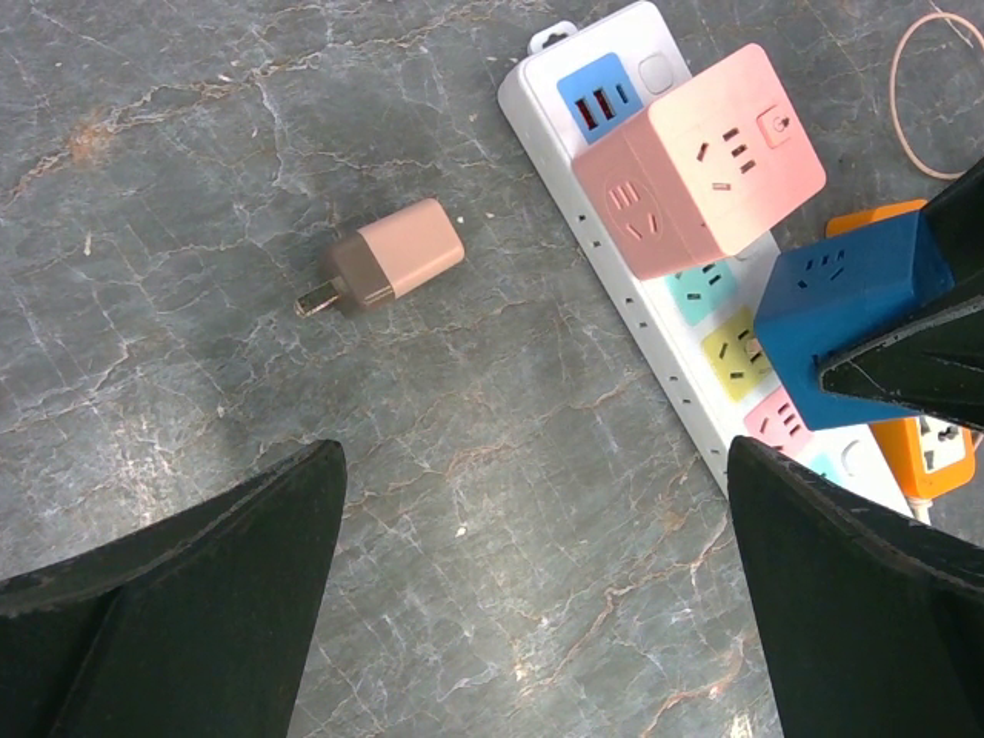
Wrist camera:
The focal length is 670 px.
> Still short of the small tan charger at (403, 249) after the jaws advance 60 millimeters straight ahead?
yes
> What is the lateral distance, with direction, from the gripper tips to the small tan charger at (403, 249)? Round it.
left 2 inches
